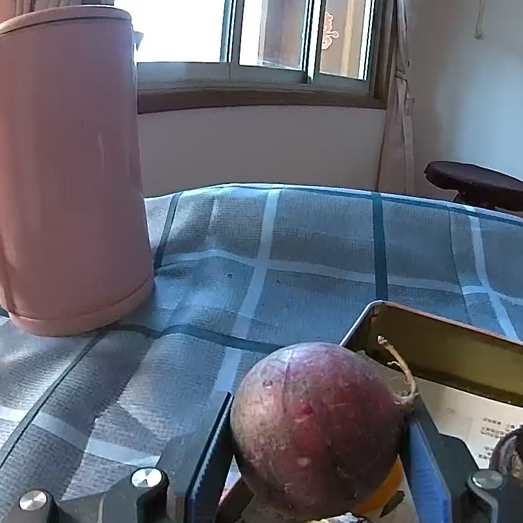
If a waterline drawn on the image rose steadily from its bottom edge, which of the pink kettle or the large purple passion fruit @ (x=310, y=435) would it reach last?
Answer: The pink kettle.
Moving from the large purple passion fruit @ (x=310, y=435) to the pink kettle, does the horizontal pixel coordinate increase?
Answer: No.
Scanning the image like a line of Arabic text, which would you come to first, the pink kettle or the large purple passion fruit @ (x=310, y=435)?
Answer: The large purple passion fruit.
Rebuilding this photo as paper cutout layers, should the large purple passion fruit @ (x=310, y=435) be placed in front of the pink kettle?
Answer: Yes.
